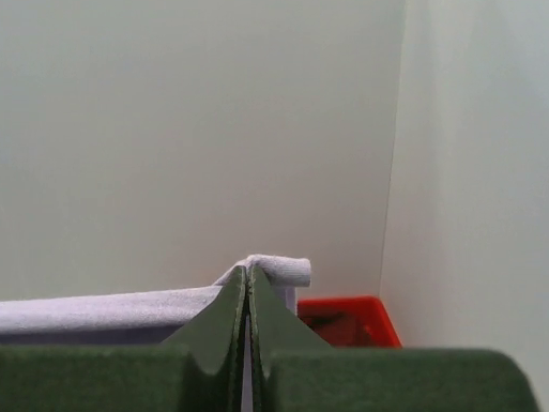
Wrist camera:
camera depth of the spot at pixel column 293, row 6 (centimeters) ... 75.4
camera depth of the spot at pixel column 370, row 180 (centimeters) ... 88.8
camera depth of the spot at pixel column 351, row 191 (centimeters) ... 89.3
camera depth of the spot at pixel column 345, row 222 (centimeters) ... 91.7
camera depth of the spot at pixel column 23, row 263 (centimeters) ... 90.3
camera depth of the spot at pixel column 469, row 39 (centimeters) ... 58.0
